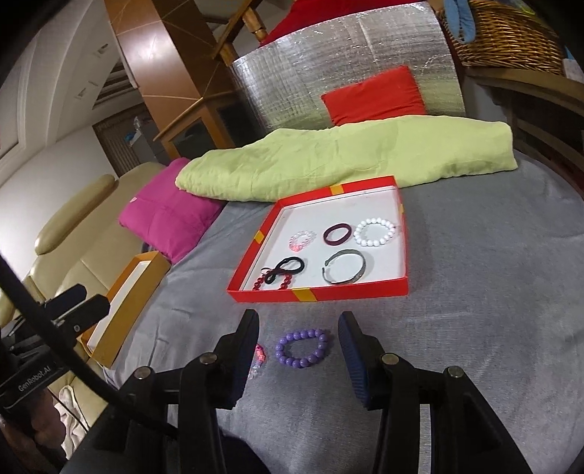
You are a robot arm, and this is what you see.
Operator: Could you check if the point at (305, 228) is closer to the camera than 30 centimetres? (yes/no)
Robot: No
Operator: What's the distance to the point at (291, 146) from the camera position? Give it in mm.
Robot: 619 millimetres
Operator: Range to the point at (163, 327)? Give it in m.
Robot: 0.381 metres
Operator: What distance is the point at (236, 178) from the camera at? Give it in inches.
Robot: 21.9 inches
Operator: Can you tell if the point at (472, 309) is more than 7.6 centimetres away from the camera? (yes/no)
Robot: Yes
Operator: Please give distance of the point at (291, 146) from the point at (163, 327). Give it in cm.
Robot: 56.3 centimetres
